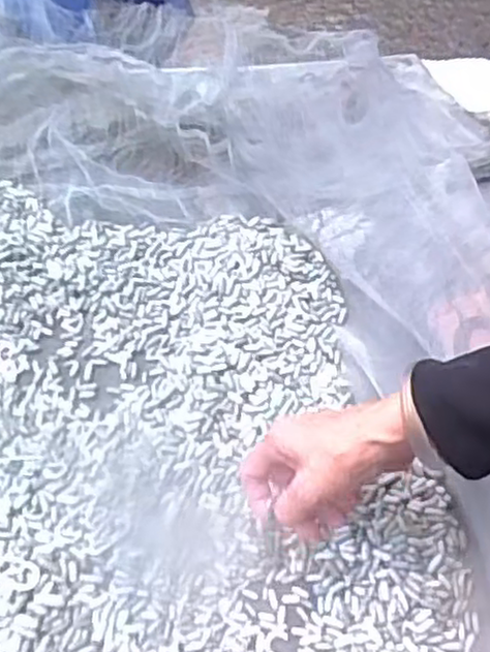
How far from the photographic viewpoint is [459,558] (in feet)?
1.75

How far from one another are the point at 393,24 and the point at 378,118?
429mm

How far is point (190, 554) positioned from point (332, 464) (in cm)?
16.9

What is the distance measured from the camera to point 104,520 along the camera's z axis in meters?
0.56

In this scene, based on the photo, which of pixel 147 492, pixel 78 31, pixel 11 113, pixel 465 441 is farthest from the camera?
pixel 11 113

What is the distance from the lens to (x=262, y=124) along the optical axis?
0.66 metres

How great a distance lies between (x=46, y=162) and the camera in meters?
0.77

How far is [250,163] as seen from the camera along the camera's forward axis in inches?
26.92

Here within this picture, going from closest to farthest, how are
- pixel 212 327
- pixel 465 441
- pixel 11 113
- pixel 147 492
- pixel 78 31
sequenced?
1. pixel 465 441
2. pixel 147 492
3. pixel 212 327
4. pixel 78 31
5. pixel 11 113

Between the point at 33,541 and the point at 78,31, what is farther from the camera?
the point at 78,31

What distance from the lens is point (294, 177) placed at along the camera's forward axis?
691mm

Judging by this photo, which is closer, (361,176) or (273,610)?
(273,610)

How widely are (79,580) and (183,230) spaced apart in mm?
324

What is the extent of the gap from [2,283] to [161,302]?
0.479 ft

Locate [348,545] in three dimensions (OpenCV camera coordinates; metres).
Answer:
(0.075, 0.158, 0.538)

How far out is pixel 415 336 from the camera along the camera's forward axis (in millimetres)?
585

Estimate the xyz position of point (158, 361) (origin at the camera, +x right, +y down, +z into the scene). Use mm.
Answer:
(-72, 30, 654)

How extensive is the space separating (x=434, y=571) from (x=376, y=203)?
32.7cm

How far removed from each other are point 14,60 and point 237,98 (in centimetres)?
24.3

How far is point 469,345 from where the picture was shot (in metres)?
0.57

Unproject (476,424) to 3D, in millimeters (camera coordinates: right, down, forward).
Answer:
(122, 52, 389)

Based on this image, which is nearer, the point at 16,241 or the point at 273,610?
the point at 273,610

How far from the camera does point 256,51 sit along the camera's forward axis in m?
0.71
